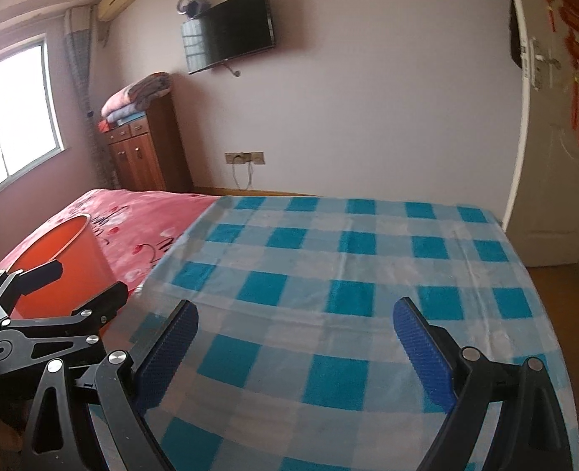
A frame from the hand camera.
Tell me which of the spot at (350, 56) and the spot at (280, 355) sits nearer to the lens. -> the spot at (280, 355)
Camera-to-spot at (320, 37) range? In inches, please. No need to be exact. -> about 44 inches
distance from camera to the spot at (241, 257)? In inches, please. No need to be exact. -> about 15 inches
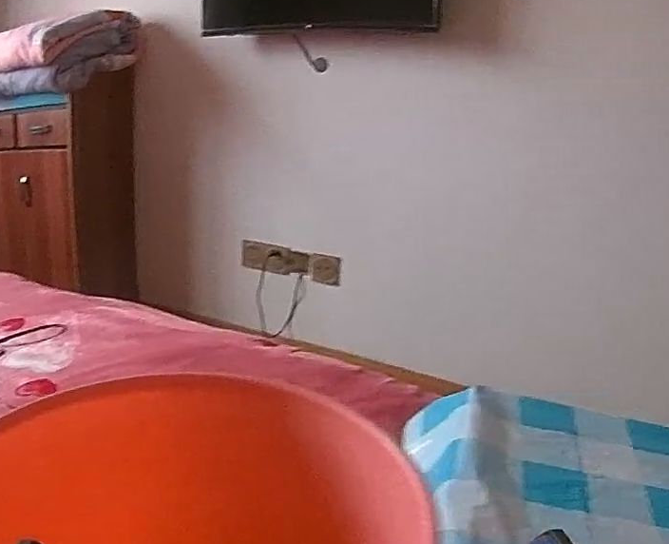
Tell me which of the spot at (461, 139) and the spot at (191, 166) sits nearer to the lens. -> the spot at (461, 139)
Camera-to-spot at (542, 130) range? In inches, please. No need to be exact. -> about 57 inches
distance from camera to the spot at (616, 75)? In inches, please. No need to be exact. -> about 52 inches
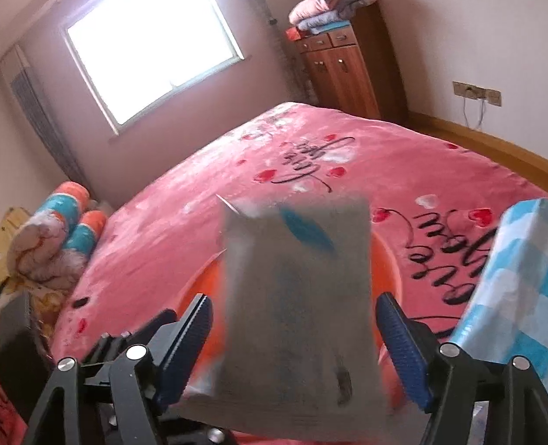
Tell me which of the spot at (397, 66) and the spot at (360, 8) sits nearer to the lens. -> the spot at (360, 8)
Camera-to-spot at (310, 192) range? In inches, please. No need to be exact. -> about 29 inches
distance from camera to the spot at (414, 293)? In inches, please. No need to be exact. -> about 16 inches
